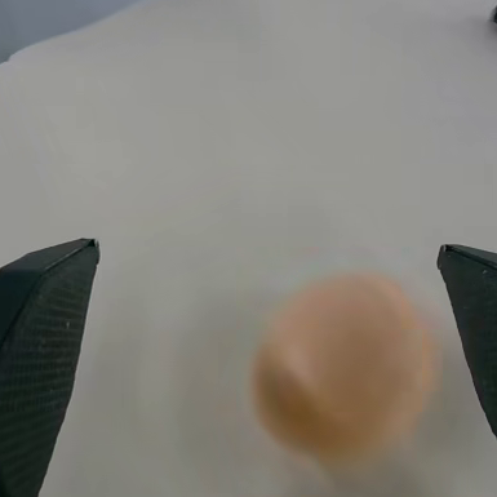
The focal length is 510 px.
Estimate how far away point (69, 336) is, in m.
0.09
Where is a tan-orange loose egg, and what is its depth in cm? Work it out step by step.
Pixel: (344, 365)
Edge pixels: (287, 303), (399, 438)
Size in pixels = sqrt((399 - 287)^2 + (438 - 303)^2) = 175 px
True size ≈ 4.4 cm
Distance = focal length * true size / size in pixels = 510 * 4.4 / 175 = 12.8 cm
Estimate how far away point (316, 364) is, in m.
0.13
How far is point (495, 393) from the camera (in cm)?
8.2
